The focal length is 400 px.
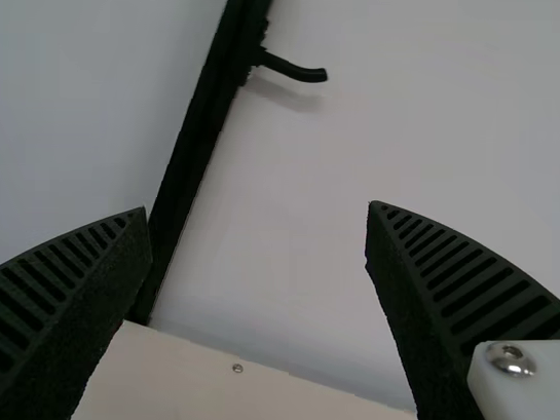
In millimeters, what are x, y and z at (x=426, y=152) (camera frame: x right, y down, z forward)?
(197, -77, 531)

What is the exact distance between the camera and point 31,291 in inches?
3.49

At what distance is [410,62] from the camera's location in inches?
19.81

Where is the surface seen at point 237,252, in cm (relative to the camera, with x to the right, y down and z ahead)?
(-5.8, 5.8, 56.0)

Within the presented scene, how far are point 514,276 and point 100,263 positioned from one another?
0.320ft

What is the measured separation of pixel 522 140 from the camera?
1.733 feet

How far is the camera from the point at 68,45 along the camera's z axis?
48.8 centimetres

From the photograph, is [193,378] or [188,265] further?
[188,265]

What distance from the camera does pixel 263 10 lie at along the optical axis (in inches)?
17.83

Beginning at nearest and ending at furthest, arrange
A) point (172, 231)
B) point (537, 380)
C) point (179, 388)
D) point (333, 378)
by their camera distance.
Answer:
point (537, 380)
point (179, 388)
point (172, 231)
point (333, 378)

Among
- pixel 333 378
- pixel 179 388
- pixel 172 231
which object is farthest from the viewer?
pixel 333 378

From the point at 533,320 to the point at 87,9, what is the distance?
555mm

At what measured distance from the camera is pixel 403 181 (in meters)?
0.540

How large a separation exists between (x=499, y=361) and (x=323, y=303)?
0.530 m

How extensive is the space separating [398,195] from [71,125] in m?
0.438

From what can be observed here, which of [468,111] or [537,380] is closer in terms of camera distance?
[537,380]

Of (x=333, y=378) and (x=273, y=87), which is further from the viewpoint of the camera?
(x=333, y=378)

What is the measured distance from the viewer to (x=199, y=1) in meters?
0.478

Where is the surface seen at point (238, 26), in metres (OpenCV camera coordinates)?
(-0.047, -0.211, 0.457)

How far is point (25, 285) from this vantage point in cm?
8.9

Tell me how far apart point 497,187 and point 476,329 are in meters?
0.538

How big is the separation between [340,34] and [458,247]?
456mm

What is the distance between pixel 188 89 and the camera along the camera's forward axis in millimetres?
504
